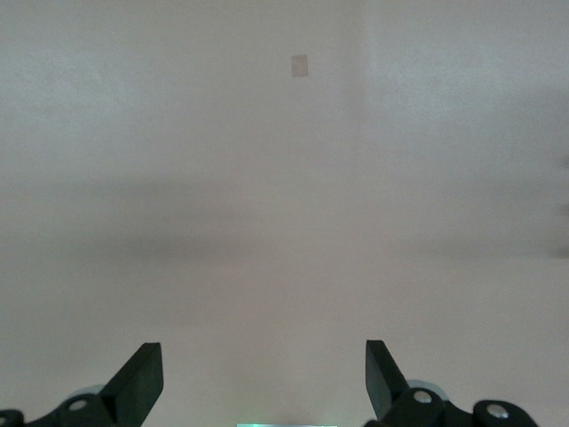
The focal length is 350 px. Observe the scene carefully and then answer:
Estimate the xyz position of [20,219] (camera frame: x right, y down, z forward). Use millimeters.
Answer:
(-432, 3, 554)

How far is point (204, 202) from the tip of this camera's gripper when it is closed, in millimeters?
412

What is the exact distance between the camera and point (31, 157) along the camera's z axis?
0.530 meters

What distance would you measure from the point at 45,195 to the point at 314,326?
19.37 inches

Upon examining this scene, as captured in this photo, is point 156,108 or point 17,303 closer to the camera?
point 156,108

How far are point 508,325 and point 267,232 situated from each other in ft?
1.493

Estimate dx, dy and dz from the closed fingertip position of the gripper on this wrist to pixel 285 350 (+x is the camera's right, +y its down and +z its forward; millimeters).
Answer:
(8, 177, 451)

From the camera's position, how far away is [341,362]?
620mm

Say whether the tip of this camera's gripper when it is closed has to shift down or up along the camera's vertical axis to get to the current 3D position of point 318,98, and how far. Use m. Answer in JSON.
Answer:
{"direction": "up", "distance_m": 0.238}

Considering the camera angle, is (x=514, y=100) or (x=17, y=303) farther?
(x=17, y=303)

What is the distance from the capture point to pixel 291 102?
51.1 cm

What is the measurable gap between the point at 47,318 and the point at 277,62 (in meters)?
0.581

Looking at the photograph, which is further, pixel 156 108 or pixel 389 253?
pixel 389 253

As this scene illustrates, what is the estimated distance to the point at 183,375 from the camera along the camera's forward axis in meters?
0.628

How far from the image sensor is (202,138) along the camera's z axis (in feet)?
1.717

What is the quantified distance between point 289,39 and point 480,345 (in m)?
0.605

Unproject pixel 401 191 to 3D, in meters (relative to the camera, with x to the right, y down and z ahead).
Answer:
(0.180, -0.041, 0.544)

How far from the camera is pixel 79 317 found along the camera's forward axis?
0.598 metres

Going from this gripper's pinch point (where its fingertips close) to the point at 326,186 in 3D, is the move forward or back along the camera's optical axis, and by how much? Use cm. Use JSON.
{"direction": "forward", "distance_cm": 37.7}

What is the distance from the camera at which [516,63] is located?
0.496m

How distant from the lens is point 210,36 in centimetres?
48.8

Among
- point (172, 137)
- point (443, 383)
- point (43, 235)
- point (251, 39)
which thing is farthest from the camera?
point (443, 383)

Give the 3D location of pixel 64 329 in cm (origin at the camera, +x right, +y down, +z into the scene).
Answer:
(-39.4, 19.8, 60.4)

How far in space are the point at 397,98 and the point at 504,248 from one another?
307mm

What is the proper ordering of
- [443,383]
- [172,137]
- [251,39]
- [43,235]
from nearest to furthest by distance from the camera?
1. [251,39]
2. [172,137]
3. [43,235]
4. [443,383]

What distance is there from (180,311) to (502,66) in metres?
0.638

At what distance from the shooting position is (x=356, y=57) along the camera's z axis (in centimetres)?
49.5
